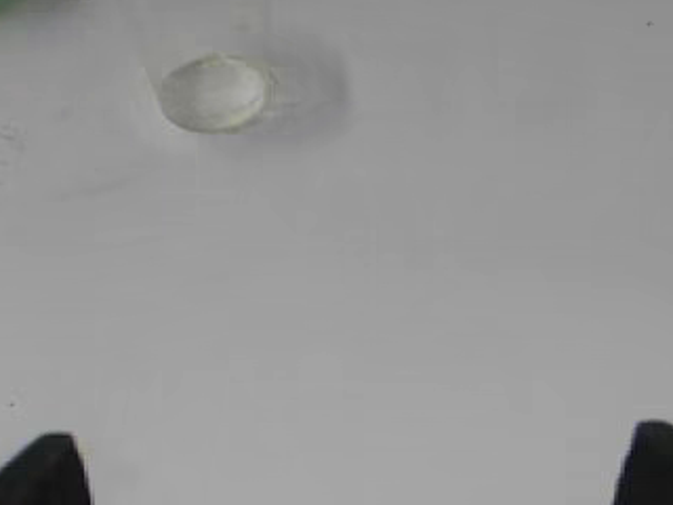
| the point at (383, 190) z distance from camera | 45.2 centimeters |
| the point at (423, 99) depth (from camera) | 48.8 centimeters |
| depth to the point at (15, 24) | 53.8 centimeters |
| depth at the point at (106, 43) | 52.6 centimeters |
